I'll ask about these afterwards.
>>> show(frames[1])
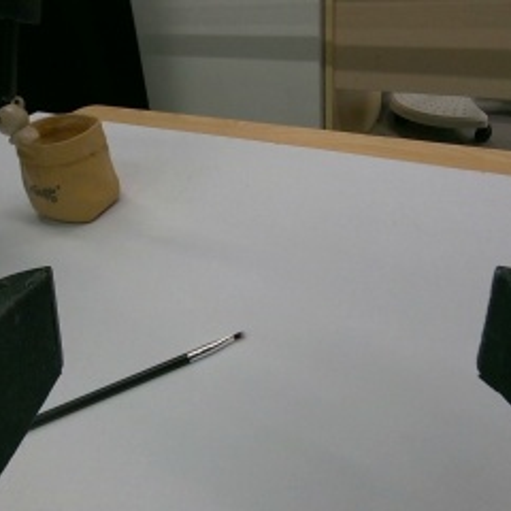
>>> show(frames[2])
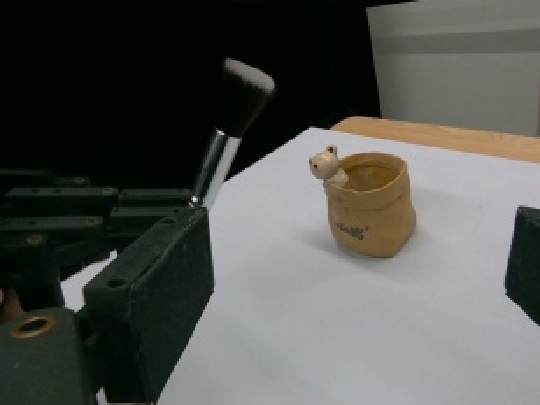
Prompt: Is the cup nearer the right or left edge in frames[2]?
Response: Right

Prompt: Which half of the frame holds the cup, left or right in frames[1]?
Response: Left

